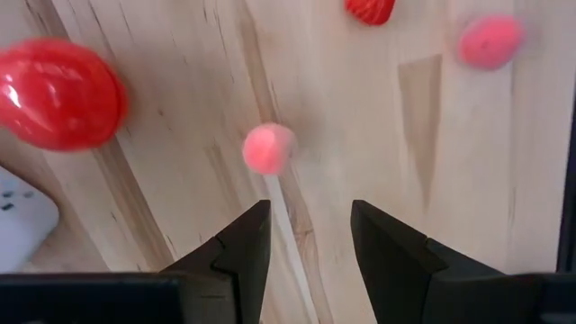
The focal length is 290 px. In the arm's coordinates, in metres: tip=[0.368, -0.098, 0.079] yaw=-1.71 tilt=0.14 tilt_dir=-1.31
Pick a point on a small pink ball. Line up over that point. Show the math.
Small pink ball: pixel (268, 148)
Going straight down, the gripper lands at: (290, 160)
Gap right in the image ≈ -0.015 m
Gap up in the image ≈ 0.011 m
Image right, in the arm's axes = (cos(yaw), sin(yaw)) = (cos(-1.71), sin(-1.71)) = (-0.139, -0.990)
Image up, in the arm's axes = (-sin(yaw), cos(yaw)) = (0.990, -0.139)
Move = gap right * image right + gap up * image up = -0.015 * (-0.139, -0.990) + 0.011 * (0.990, -0.139) = (0.013, 0.013) m
Target = tip + move = (0.368, -0.098) + (0.013, 0.013) = (0.381, -0.085) m
Length of the move = sqrt(0.013^2 + 0.013^2) = 0.018 m
Lined up before moving (within 0.02 m)? 0.018 < 0.02, so yes
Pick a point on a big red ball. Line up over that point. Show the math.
Big red ball: pixel (58, 93)
Going straight down, the gripper lands at: (290, 160)
Gap right in the image ≈ -0.109 m
Gap up in the image ≈ 0.044 m
Image right, in the arm's axes = (cos(yaw), sin(yaw)) = (cos(-1.71), sin(-1.71)) = (-0.139, -0.990)
Image up, in the arm's axes = (-sin(yaw), cos(yaw)) = (0.990, -0.139)
Move = gap right * image right + gap up * image up = -0.109 * (-0.139, -0.990) + 0.044 * (0.990, -0.139) = (0.059, 0.102) m
Target = tip + move = (0.368, -0.098) + (0.059, 0.102) = (0.427, 0.004) m
Length of the move = sqrt(0.059^2 + 0.102^2) = 0.118 m
Lined up before moving (within 0.02 m)? 0.118 >= 0.02, so no
